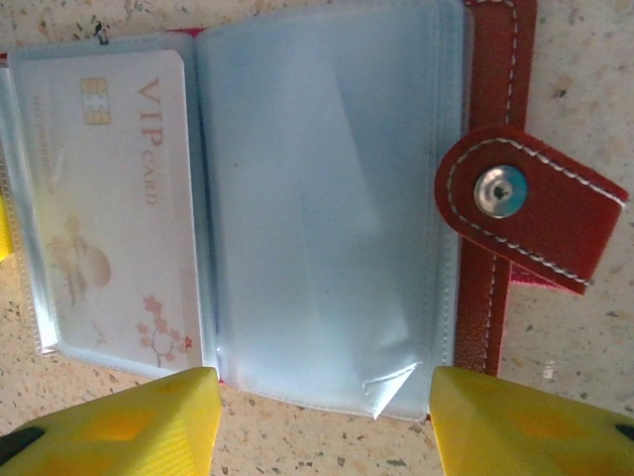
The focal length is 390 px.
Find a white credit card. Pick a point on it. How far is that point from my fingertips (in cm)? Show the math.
Where the fingertips would meet: at (324, 386), depth ≈ 9.3 cm
White credit card: at (104, 118), depth ≈ 9.9 cm
Ahead = object depth - fingertip depth = 9.9 - 9.3 = 0.6 cm
Right of the fingertips ≈ -5.7 cm
Down from the fingertips ≈ -6.6 cm
Straight-line distance = sqrt(ahead^2 + right^2 + down^2) = sqrt(0.6^2 + (-5.7)^2 + (-6.6)^2) = 8.7 cm
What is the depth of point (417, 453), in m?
0.114
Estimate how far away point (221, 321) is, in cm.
10.6
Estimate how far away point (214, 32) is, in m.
0.089
